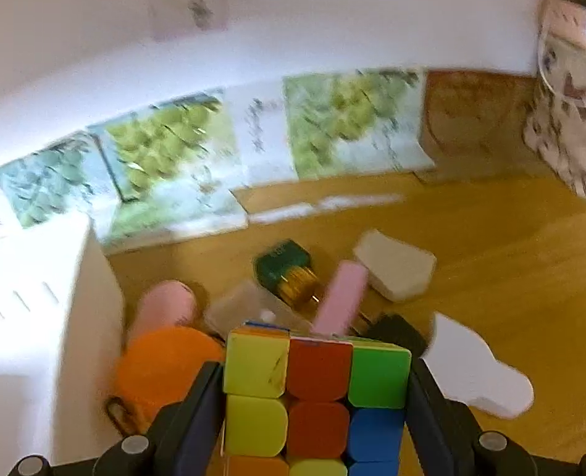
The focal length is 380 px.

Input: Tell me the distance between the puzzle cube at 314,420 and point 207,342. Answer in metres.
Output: 0.147 metres
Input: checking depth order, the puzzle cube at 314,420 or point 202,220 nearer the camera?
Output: the puzzle cube at 314,420
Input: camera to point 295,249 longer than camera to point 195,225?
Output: nope
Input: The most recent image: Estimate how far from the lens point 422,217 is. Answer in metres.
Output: 0.356 metres
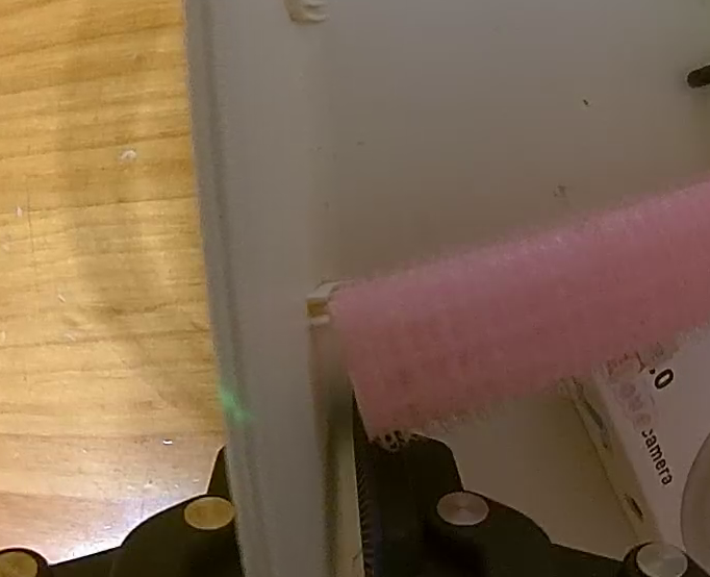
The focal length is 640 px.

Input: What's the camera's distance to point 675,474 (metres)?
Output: 0.297 metres
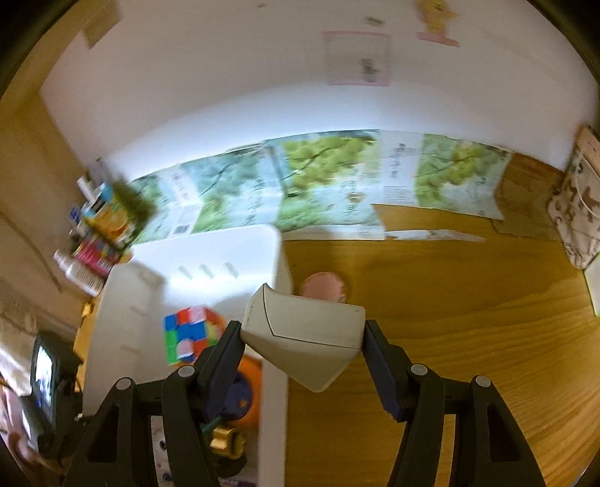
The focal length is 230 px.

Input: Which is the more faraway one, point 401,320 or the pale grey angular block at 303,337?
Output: point 401,320
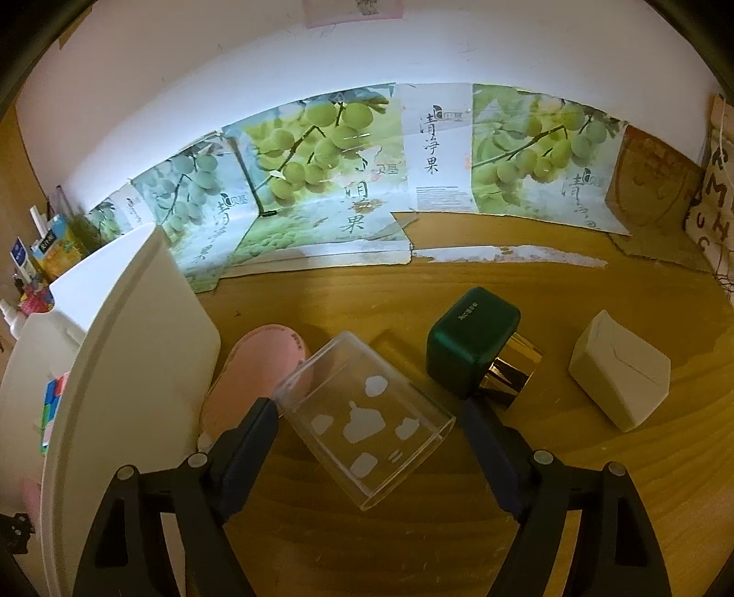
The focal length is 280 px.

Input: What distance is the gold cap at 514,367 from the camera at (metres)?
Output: 0.097 metres
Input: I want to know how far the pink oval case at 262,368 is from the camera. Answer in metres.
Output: 0.135 metres
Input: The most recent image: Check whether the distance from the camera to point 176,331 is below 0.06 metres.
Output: nope
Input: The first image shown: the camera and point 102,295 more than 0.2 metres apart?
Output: yep
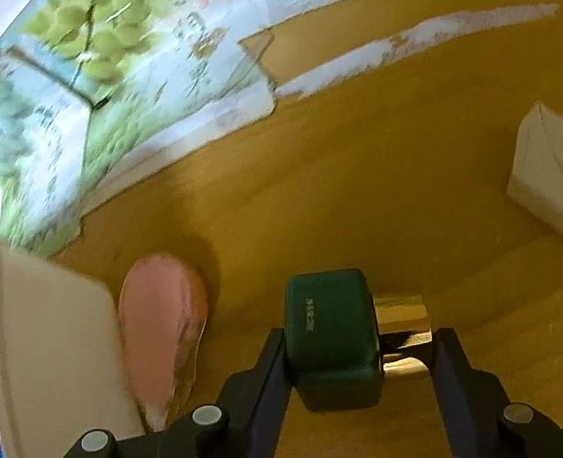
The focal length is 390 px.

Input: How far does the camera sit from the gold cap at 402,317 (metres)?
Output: 0.108 metres
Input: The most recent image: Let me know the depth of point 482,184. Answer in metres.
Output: 0.142 metres
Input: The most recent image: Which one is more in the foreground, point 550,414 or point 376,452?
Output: point 550,414
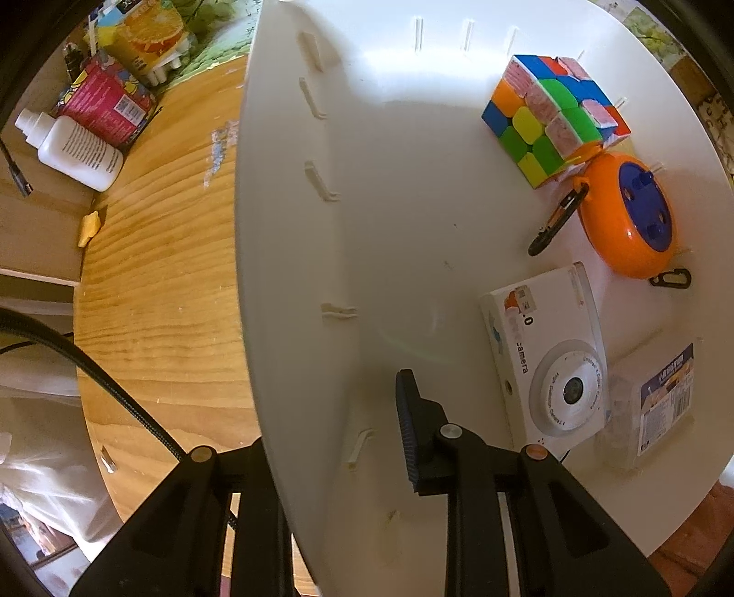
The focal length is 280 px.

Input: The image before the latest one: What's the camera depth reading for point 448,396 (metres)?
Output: 0.086 metres
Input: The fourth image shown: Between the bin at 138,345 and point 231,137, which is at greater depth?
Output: point 231,137
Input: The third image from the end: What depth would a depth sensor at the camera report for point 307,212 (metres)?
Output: 0.250 metres
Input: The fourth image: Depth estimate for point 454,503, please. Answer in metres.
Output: 0.099 metres
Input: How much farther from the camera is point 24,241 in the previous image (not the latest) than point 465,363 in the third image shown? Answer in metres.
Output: 0.096 metres
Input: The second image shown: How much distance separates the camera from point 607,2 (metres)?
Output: 0.337 metres
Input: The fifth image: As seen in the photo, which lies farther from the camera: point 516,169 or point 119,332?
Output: point 119,332
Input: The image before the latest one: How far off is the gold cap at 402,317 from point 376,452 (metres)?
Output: 0.065 metres
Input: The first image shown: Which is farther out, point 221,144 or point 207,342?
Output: point 221,144
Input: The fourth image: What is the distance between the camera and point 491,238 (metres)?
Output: 0.193 metres
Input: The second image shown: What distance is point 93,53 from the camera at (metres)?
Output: 0.336 metres
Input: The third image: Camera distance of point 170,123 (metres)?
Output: 0.257 metres
